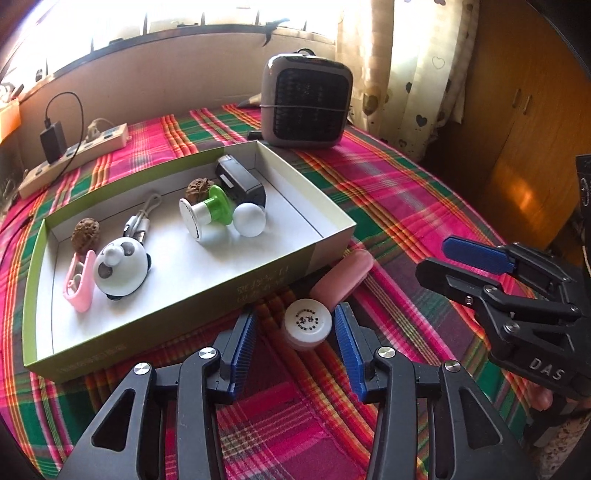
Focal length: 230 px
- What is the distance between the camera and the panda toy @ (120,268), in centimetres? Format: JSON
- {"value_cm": 11.8}
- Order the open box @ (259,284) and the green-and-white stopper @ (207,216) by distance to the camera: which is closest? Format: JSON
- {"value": "open box"}
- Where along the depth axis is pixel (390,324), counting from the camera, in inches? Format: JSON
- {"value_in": 5.6}
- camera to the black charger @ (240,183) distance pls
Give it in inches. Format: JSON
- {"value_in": 7.0}
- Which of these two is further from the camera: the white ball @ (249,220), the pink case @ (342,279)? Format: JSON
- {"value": "white ball"}
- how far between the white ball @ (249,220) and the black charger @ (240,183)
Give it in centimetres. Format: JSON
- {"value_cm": 3.9}
